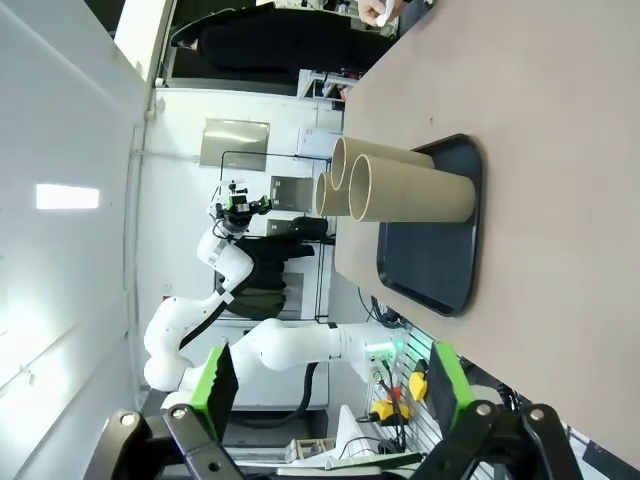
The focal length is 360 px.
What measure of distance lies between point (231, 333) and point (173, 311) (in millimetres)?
3429

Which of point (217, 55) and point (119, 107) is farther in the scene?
point (119, 107)

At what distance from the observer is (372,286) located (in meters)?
0.83

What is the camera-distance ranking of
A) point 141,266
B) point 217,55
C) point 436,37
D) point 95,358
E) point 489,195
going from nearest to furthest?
point 489,195 → point 436,37 → point 217,55 → point 95,358 → point 141,266

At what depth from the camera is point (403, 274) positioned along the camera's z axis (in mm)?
677

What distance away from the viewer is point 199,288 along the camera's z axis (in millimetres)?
4217

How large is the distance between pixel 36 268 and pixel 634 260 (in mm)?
2701

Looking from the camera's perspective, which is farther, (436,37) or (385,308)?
(385,308)

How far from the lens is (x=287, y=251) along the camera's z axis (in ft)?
13.22

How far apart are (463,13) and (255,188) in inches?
152.08

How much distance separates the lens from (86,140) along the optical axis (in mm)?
2395

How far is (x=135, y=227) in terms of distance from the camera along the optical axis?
12.532ft

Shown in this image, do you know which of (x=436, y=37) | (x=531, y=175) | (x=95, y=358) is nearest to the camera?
(x=531, y=175)

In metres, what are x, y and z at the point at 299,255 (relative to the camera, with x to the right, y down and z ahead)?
(-0.271, 0.037, 4.093)

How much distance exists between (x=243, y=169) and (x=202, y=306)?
3.28 metres

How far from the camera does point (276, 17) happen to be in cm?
196.9

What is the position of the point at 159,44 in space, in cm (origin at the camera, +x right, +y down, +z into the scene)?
(-191.2, -242.2, 344.2)

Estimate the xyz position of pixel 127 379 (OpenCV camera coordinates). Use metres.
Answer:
(-2.395, 1.555, 3.802)

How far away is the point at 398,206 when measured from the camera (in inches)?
16.93

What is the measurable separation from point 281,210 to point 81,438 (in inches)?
130.02

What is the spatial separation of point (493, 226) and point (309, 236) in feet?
12.20

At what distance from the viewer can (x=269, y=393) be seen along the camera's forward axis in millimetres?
4476

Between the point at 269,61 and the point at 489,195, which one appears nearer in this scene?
the point at 489,195
